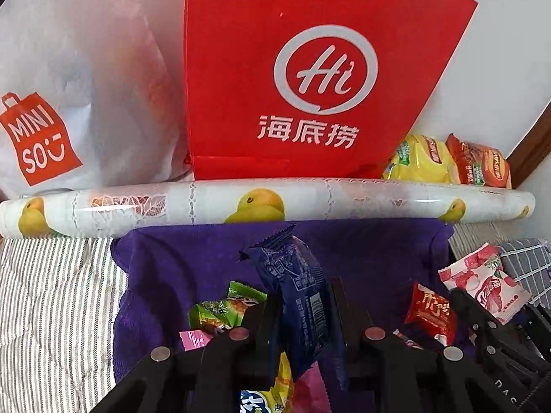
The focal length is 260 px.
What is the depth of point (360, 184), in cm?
25.1
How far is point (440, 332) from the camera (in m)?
0.22
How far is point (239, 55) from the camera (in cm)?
15.7
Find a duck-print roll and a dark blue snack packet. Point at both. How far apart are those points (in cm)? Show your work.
Duck-print roll: at (263, 202), depth ≈ 21.7 cm
Dark blue snack packet: at (299, 296), depth ≈ 9.2 cm
Offset across the image ≈ 5.4 cm
Depth offset = 21.7 - 9.2 = 12.5 cm
Straight-line distance = sqrt(offset across the image^2 + depth offset^2) = sqrt(5.4^2 + 12.5^2) = 13.6 cm
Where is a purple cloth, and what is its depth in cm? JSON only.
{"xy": [192, 259], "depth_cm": 21.2}
